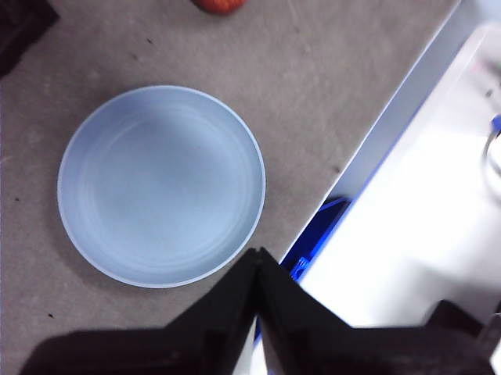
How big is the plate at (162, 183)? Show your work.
Real span ≈ 20.0 cm
Edges: (57, 186), (264, 186)
Span in the image = 264 - 57 = 207 px
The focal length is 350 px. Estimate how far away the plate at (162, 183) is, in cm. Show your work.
Depth = focal length * real span / span in the image = 350 * 20.0 / 207 = 33.8 cm
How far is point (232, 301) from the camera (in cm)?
9.0
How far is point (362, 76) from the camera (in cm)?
39.8
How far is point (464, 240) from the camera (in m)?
0.365
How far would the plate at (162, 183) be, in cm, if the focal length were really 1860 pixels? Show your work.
Depth = focal length * real span / span in the image = 1860 * 20.0 / 207 = 179.7 cm
